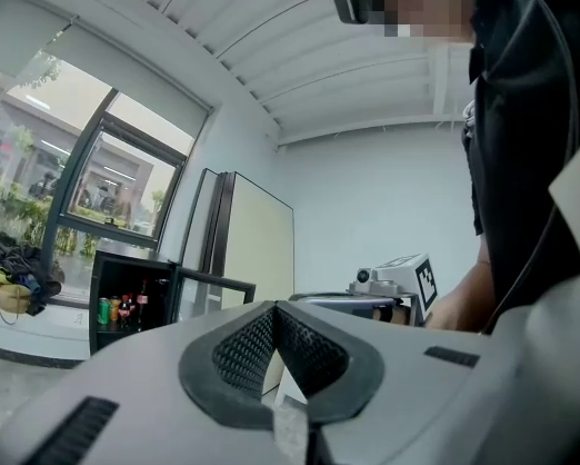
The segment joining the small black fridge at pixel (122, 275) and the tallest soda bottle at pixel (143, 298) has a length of 162 mm.
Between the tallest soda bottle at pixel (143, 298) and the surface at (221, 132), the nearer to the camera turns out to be the tallest soda bottle at pixel (143, 298).
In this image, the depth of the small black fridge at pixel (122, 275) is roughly 593 mm.
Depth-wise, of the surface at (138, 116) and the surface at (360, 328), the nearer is the surface at (360, 328).
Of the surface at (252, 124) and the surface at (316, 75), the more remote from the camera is the surface at (252, 124).
